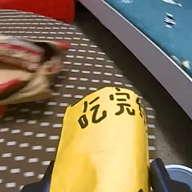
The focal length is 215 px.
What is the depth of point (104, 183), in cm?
8.8
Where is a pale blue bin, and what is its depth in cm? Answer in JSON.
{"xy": [185, 174], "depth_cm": 64.3}
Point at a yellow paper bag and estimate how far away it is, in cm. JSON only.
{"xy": [103, 174], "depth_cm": 9.0}
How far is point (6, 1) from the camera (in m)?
1.115
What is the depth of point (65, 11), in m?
1.394
